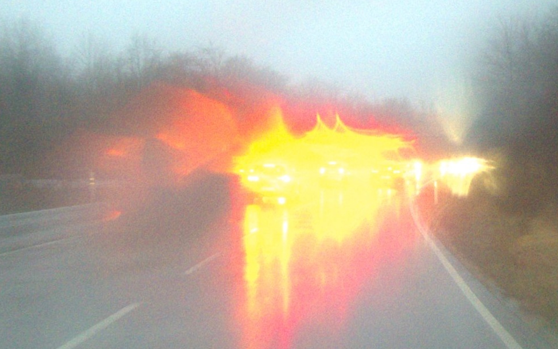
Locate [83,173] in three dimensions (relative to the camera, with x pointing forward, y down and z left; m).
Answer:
(36.06, -0.06, 7.33)

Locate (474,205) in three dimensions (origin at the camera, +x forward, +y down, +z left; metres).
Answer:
(33.43, 1.09, -7.15)

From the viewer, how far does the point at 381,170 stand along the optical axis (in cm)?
4686

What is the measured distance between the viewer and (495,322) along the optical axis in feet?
31.2

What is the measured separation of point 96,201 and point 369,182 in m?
15.8

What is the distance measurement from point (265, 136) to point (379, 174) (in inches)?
1155

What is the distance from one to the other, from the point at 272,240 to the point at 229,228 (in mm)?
40365

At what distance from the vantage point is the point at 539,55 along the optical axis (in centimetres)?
3233

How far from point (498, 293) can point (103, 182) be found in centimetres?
2565

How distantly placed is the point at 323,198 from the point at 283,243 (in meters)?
24.1

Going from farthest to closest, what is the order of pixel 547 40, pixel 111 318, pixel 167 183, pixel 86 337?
pixel 167 183
pixel 547 40
pixel 111 318
pixel 86 337

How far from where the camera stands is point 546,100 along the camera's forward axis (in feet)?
108

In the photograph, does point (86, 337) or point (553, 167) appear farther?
point (553, 167)

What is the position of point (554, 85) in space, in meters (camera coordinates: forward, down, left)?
(32.82, -3.10, -10.01)

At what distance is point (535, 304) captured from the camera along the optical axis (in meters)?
10.9

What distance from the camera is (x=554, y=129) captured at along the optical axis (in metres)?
33.2

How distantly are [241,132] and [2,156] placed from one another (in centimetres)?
3447

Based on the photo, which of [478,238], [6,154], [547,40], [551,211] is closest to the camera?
[478,238]

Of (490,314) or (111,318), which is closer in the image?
(111,318)

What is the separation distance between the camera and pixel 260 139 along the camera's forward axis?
247ft

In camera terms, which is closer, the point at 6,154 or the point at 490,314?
the point at 490,314

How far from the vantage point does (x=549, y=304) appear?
1066cm

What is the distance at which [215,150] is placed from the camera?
75.4 m
